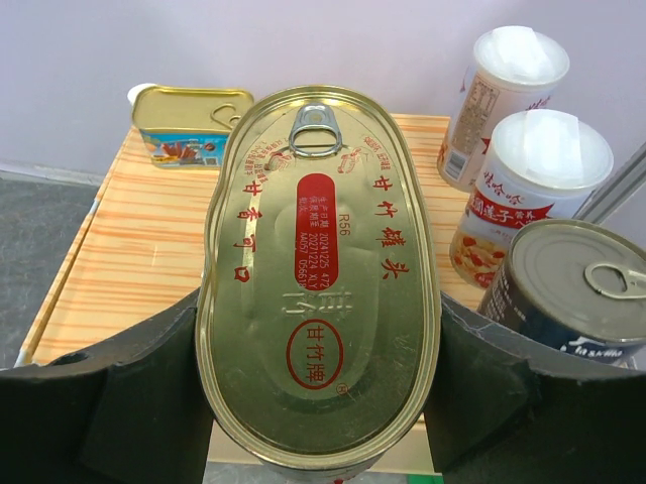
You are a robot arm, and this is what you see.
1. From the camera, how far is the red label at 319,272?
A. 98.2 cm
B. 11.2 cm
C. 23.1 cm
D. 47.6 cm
B.
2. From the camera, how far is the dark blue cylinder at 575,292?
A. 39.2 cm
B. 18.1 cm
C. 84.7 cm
B.
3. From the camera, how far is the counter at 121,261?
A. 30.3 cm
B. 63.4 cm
A.
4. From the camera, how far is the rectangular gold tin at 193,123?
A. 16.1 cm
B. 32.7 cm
B.
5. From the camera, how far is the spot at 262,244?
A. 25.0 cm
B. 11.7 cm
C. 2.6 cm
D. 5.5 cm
B.
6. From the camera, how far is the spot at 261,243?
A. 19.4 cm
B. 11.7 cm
B.
